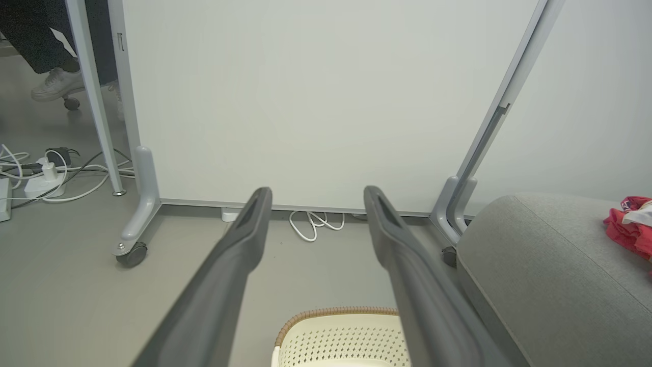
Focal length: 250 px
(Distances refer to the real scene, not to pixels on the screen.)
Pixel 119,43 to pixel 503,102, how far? about 1.010 meters
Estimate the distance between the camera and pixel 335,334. about 0.468 meters
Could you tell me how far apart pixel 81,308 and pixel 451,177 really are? about 1.054 meters
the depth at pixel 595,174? about 0.912 meters
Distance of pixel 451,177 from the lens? about 0.854 meters
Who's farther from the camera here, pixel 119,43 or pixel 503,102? pixel 503,102
